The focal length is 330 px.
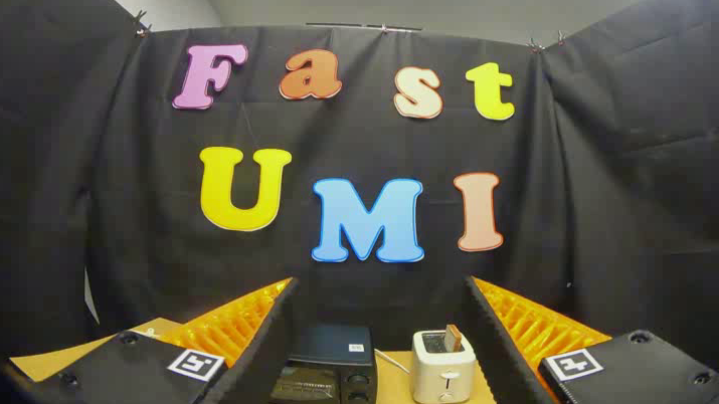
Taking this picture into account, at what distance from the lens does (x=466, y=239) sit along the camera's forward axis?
1.05m

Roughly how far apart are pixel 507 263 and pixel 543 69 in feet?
3.12

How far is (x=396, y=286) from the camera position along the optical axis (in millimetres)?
1027

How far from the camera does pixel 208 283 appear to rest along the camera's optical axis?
99.1 centimetres

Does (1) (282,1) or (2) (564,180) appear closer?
(2) (564,180)

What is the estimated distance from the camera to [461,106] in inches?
45.20

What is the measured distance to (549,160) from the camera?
105.7cm

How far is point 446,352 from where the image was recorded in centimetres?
65.4

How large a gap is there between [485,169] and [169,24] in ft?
6.71

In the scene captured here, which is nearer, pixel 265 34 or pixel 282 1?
pixel 265 34

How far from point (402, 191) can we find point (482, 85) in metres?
0.60

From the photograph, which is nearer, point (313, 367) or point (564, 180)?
point (313, 367)

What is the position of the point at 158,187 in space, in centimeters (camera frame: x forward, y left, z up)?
(103.0, 72.4, 3.1)

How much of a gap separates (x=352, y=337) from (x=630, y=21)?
4.736 feet

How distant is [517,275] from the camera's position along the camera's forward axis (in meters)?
1.03

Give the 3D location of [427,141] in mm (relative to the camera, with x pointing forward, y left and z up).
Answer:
(1116, -238, 241)

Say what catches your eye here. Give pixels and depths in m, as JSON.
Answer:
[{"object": "pop-up toaster", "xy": [442, 369], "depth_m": 0.563}, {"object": "toaster oven", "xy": [328, 382], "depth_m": 0.522}]

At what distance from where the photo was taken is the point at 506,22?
1.92 metres
